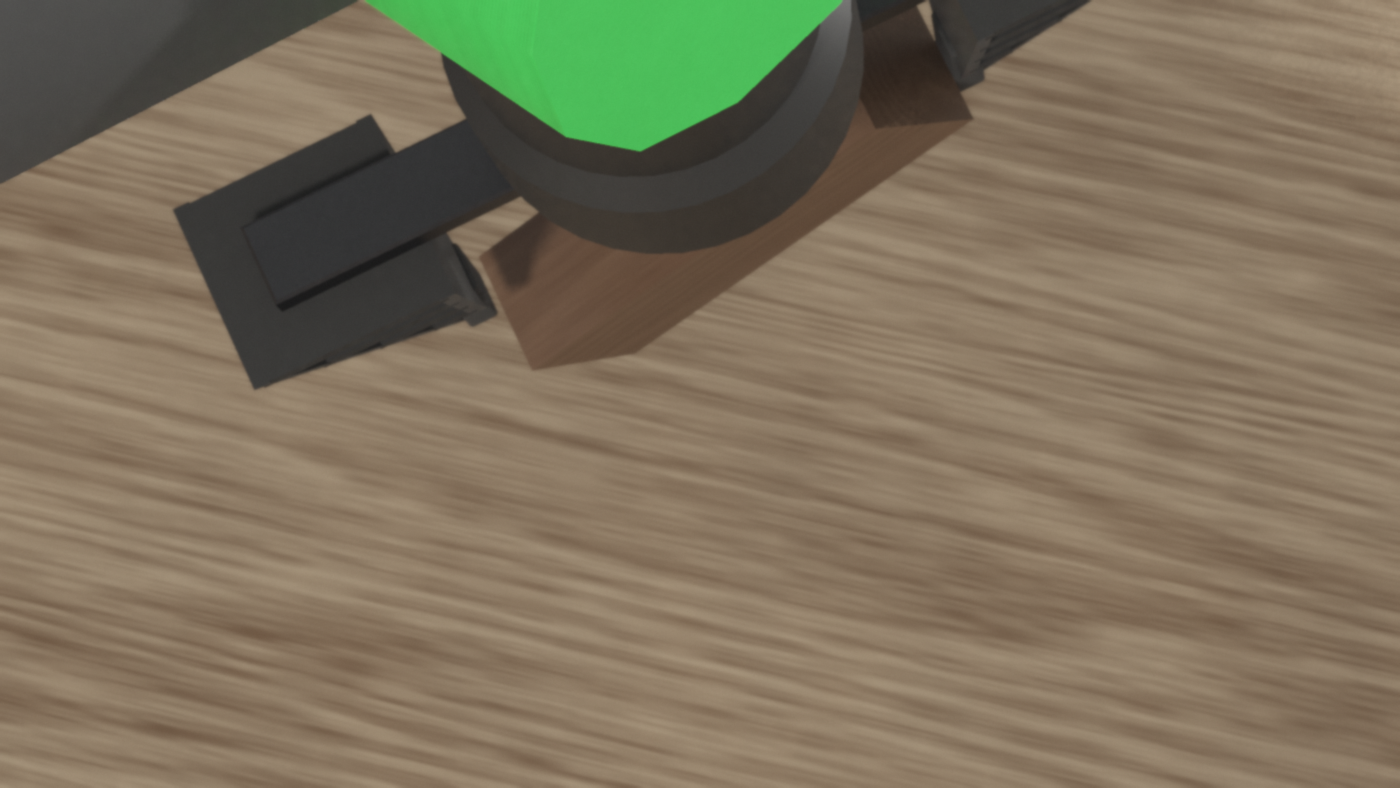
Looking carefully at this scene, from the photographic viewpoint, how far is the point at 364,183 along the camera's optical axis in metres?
0.579

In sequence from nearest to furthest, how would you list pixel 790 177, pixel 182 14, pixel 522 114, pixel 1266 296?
pixel 182 14
pixel 522 114
pixel 790 177
pixel 1266 296

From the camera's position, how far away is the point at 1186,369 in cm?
93.9

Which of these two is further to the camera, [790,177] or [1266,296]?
[1266,296]

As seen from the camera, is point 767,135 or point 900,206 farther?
point 900,206

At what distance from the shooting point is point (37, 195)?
969 mm

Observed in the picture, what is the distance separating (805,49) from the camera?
1.740ft

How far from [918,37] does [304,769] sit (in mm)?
305

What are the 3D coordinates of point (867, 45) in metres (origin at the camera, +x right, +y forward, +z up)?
(0.026, 0.628, 0.054)

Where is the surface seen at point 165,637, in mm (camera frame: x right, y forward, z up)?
(-120, 901, -54)

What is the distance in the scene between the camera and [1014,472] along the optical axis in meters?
0.924

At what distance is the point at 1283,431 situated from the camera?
0.929 meters

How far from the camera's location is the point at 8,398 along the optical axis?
937 millimetres

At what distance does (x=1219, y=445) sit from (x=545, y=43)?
1.871ft

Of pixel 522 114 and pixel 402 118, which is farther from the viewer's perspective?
pixel 402 118

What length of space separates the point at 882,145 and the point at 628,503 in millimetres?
301

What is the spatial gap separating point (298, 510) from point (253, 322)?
33.8 cm

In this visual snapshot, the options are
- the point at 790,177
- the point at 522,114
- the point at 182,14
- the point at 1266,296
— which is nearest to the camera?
the point at 182,14

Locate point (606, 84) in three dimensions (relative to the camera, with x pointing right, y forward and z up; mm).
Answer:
(-9, 390, 30)

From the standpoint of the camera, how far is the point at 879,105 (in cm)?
62.2

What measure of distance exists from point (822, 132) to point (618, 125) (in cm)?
15.6

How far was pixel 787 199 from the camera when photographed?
0.563m

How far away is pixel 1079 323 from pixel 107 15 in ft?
2.011
